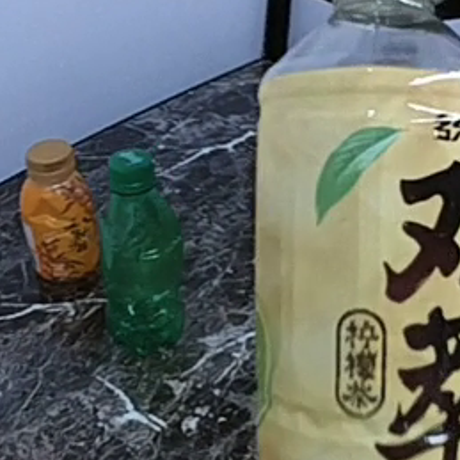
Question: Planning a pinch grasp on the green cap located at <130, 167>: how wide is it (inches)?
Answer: 1.1 inches

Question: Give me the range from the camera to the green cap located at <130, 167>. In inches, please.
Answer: 14.4 inches

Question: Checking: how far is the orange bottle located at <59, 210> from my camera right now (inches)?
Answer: 18.3 inches

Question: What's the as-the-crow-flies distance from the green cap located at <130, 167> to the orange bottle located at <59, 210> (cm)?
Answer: 13.2 centimetres

